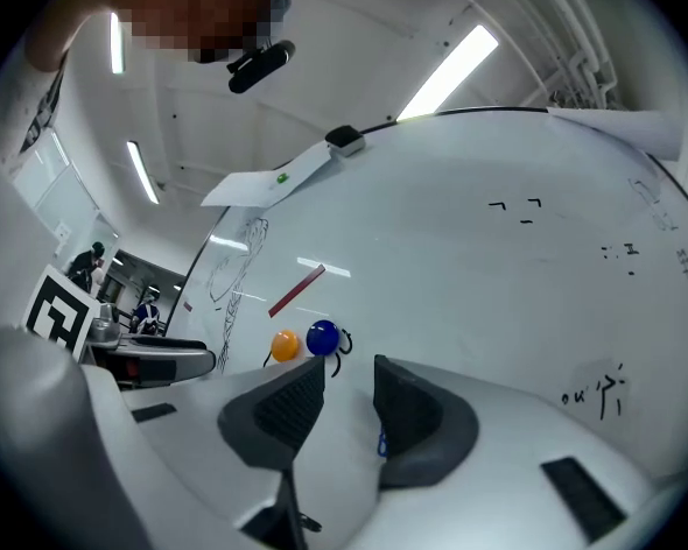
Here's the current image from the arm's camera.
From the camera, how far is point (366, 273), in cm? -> 15.9cm
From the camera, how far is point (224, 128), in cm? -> 179.9cm
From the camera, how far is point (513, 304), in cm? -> 9.3cm
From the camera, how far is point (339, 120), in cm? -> 175.3cm
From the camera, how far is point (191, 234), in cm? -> 295.0cm
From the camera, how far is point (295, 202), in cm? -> 28.9cm
